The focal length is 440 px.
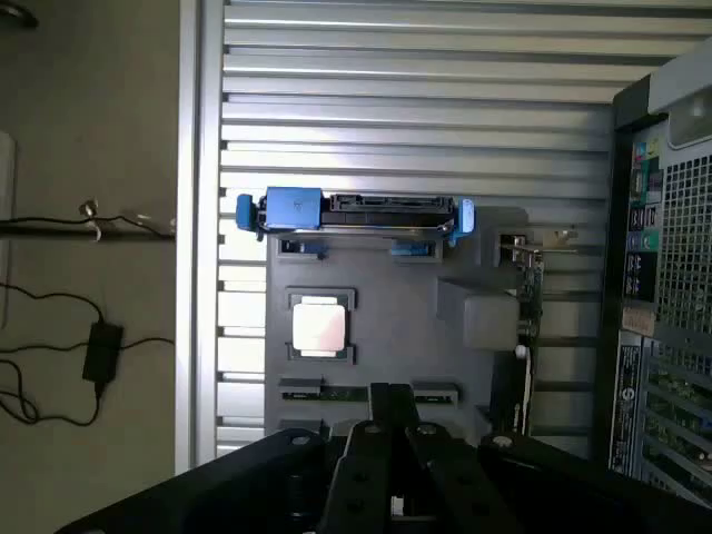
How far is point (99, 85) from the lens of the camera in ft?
4.050

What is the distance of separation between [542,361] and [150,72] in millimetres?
1297

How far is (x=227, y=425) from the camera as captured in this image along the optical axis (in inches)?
15.13

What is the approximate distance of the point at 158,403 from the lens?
1.235 meters

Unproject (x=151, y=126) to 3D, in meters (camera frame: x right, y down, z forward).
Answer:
(-0.574, -0.412, 1.228)

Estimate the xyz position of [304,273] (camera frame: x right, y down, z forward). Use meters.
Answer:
(-0.042, 0.001, 0.367)

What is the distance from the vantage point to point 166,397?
48.55 inches

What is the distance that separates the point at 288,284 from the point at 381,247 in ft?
0.290

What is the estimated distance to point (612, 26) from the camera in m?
0.360

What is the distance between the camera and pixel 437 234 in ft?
0.755

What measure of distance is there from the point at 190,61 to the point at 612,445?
477 millimetres

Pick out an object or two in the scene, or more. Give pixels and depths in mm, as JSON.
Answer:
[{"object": "blue caddy", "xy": [354, 214], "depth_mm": 218}, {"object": "upright green expansion card", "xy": [530, 323], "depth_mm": 294}, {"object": "square processor chip", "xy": [320, 328], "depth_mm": 355}, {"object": "ram", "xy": [323, 393], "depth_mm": 366}, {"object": "grey holder", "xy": [467, 267], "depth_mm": 364}]

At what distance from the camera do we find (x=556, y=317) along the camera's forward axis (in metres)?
0.372

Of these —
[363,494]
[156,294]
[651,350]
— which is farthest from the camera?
[156,294]

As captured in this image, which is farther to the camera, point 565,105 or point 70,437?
point 70,437

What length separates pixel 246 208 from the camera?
209 mm

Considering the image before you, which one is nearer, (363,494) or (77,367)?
(363,494)

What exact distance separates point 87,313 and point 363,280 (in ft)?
3.790
